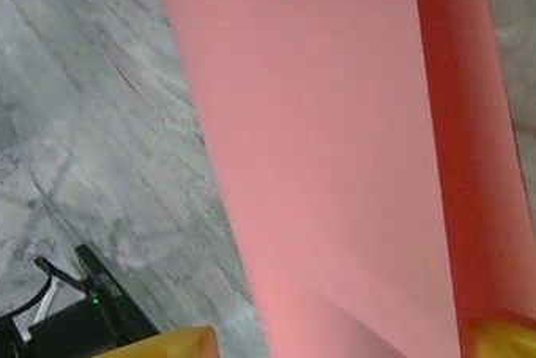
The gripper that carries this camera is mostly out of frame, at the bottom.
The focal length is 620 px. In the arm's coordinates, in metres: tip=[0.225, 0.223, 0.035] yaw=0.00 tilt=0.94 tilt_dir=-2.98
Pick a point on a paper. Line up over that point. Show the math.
Paper: at (360, 188)
Going straight down, the gripper lands at: (423, 297)
Gap right in the image ≈ -0.017 m
Gap up in the image ≈ 0.012 m
Image right, in the arm's axes = (cos(yaw), sin(yaw)) = (cos(0.00), sin(0.00)) = (1.000, 0.000)
Image up, in the arm's axes = (-sin(yaw), cos(yaw)) = (0.000, 1.000)
Move = gap right * image right + gap up * image up = -0.017 * (1.000, 0.000) + 0.012 * (0.000, 1.000) = (-0.017, 0.012) m
Goal = tip + move = (0.225, 0.223) + (-0.017, 0.012) = (0.208, 0.235) m
Distance to move = sqrt((-0.017)^2 + 0.012^2) = 0.021 m
Lined up before the move (within 0.02 m)? 0.021 >= 0.02, so no
